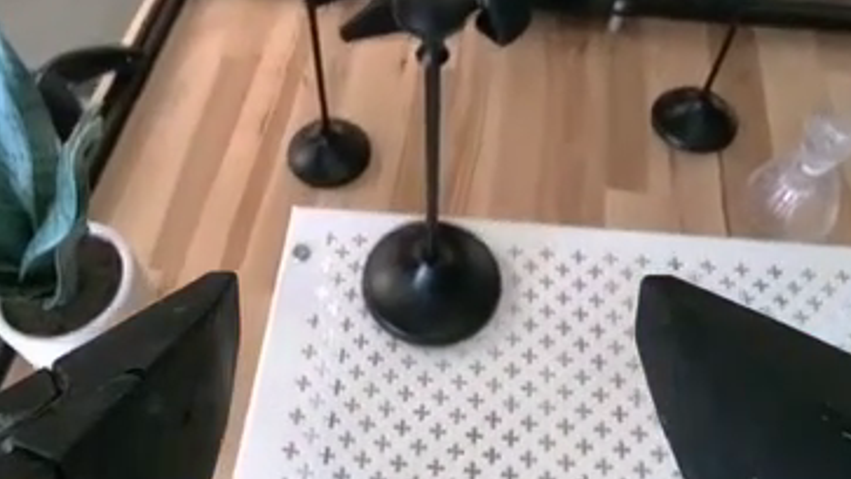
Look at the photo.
How big is the gap between the gripper tips and the dark candle holder at pixel (430, 280)? Tell me briefly.
Answer: Looks like 25 cm.
